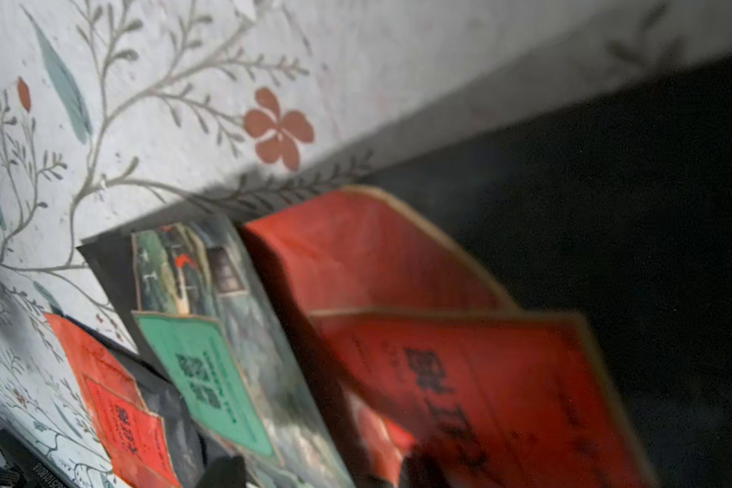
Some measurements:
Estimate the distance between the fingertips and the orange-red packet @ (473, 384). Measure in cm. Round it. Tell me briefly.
Looks like 4 centimeters.

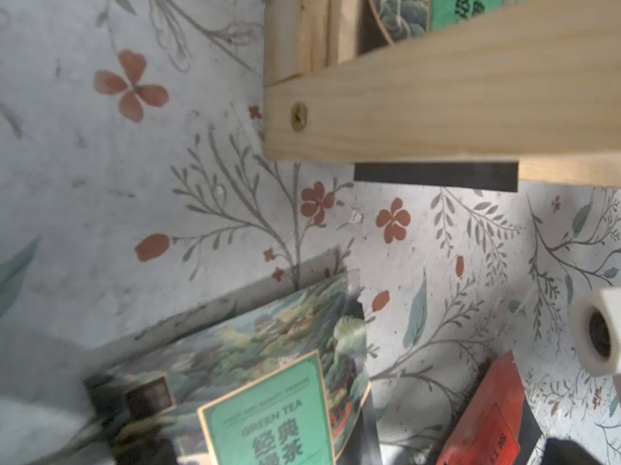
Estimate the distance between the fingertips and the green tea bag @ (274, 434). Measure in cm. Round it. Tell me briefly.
Looks like 4 centimeters.

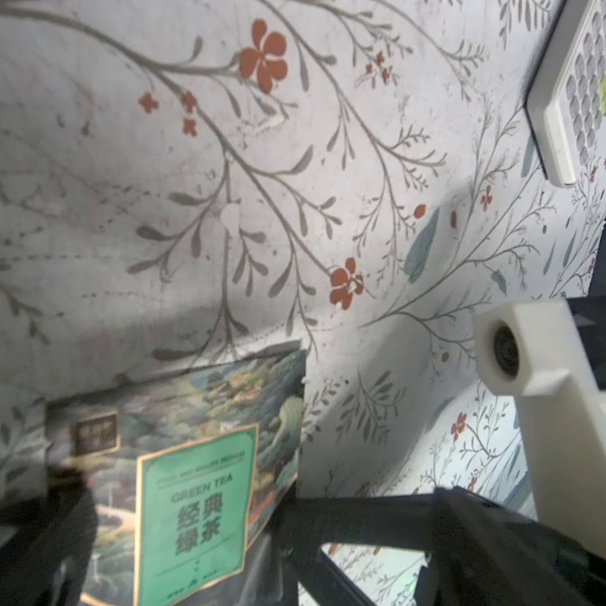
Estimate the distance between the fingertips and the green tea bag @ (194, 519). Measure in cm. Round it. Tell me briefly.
Looks like 4 centimeters.

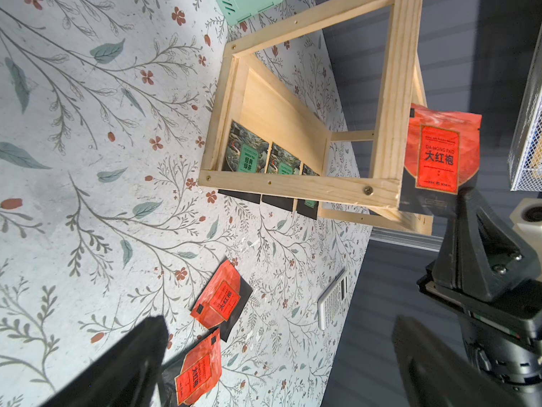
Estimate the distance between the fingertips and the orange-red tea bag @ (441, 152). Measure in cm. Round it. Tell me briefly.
Looks like 19 centimeters.

